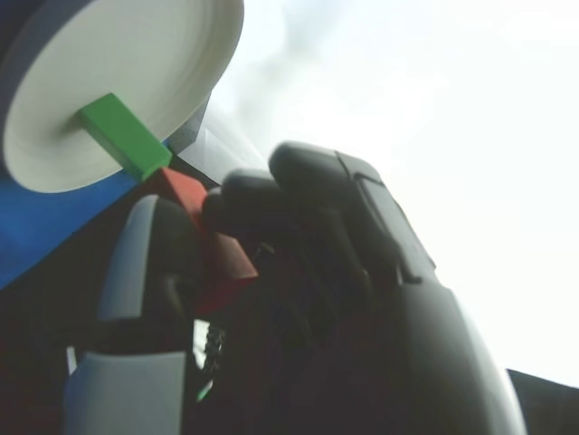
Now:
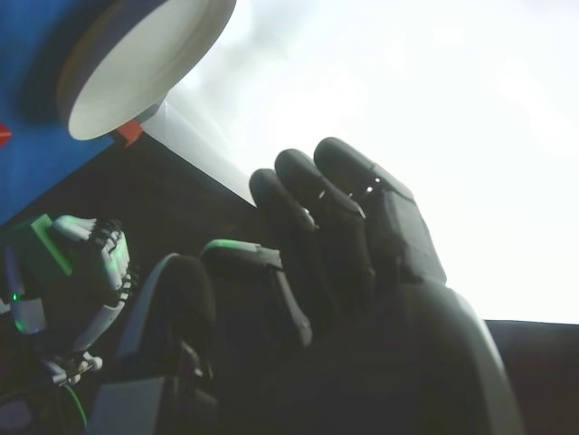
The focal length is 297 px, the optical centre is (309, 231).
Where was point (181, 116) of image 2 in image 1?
[219, 140]
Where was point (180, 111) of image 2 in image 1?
[218, 136]
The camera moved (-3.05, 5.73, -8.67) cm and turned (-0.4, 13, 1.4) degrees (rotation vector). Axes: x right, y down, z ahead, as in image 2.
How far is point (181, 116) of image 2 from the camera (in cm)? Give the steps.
Same point in image 1: (219, 140)
Lens distortion: small
Corrected for the turn = (219, 140) rotated by (0.4, -13, -1.4) degrees = (136, 131)
Parallax in x = 136 - 181 = -45 px
Pixels from centre = 136 - 309 = -173 px
Depth = (focal length · move right - pixels from centre · move ahead) / parallax = (297 · (-3.05) - (-173) · (-8.67)) / (-45) = (-905.85 - 1499.91) / (-45) = -2405.76 / (-45) = 53.5 cm
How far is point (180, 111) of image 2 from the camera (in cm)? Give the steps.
Same point in image 1: (218, 136)
Lens distortion: small
Corrected for the turn = (218, 136) rotated by (0.4, -13, -1.4) degrees = (134, 127)
Parallax in x = 134 - 180 = -46 px
Pixels from centre = 134 - 309 = -175 px
Depth = (focal length · move right - pixels from centre · move ahead) / parallax = (297 · (-3.05) - (-175) · (-8.67)) / (-46) = (-905.85 - 1517.25) / (-46) = -2423.1 / (-46) = 52.7 cm
